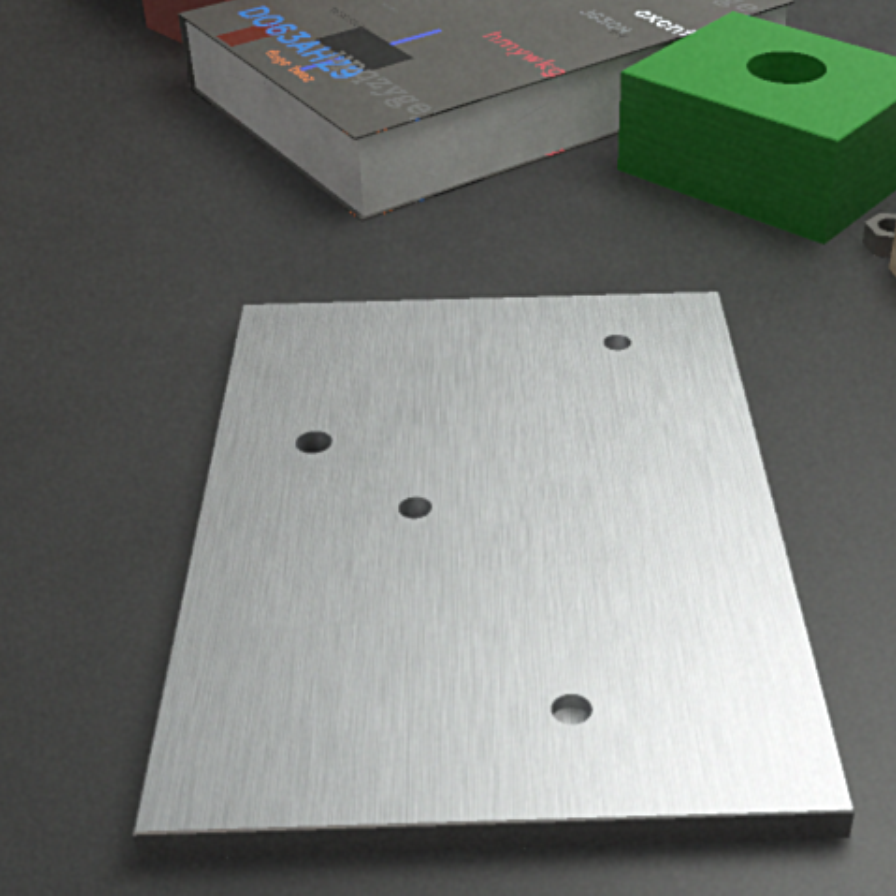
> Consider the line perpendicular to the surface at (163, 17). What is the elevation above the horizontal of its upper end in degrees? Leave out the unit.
0
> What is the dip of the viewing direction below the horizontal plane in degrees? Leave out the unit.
38
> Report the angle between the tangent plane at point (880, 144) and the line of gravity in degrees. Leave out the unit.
0
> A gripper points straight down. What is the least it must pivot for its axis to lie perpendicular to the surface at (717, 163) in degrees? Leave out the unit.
90
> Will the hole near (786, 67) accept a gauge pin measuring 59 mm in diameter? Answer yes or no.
No
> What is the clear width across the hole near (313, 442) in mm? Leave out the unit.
11
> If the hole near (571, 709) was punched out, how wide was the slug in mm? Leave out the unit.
10
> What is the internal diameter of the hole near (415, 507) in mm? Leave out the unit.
9
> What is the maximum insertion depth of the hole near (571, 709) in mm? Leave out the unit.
5
